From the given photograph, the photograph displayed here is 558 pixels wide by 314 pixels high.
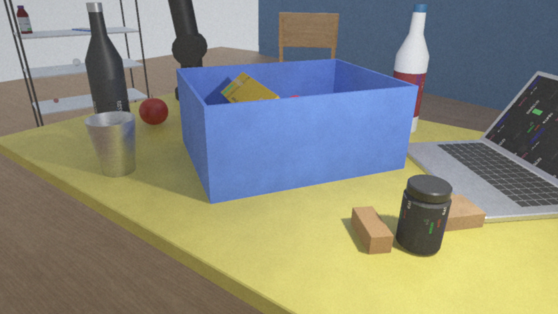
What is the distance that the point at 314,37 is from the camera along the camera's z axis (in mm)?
2677

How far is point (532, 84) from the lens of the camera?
2.729 feet

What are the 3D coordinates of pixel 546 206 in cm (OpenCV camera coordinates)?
(43.8, 8.1, 61.9)

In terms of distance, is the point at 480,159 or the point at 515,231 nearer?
the point at 515,231

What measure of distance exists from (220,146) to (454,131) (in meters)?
0.666

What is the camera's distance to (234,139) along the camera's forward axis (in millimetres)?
597

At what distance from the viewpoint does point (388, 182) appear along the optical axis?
712 mm

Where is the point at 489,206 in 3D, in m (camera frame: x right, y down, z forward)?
(0.343, 0.081, 0.615)

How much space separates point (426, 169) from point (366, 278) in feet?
1.135

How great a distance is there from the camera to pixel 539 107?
0.791 meters

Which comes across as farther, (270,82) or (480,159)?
(270,82)

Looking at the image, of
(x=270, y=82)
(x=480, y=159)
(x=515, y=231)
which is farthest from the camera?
(x=270, y=82)

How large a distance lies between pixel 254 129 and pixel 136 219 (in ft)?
0.767

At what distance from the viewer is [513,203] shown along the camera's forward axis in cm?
62.6

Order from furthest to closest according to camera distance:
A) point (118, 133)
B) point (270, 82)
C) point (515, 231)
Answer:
1. point (270, 82)
2. point (118, 133)
3. point (515, 231)

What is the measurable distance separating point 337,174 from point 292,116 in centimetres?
15.8

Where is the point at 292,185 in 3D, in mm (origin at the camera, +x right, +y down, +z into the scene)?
(23, 51, 676)

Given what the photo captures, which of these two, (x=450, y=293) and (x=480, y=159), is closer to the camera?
(x=450, y=293)

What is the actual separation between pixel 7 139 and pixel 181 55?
1.636ft

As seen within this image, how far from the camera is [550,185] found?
0.684 m

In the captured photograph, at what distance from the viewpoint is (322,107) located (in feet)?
2.085

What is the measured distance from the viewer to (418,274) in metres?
0.483

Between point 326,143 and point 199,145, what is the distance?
0.226 m
